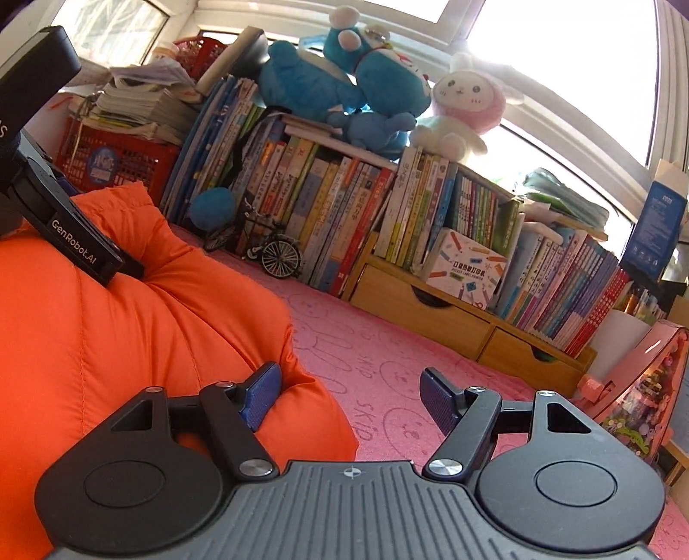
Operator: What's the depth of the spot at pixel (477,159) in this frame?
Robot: 52.9cm
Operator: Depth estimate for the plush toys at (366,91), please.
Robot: 46.9cm
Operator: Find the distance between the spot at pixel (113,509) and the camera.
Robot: 3.5cm
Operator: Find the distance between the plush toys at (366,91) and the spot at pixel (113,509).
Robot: 58.5cm
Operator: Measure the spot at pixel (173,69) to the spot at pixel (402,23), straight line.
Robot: 48.8cm
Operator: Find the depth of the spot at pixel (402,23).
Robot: 51.8cm
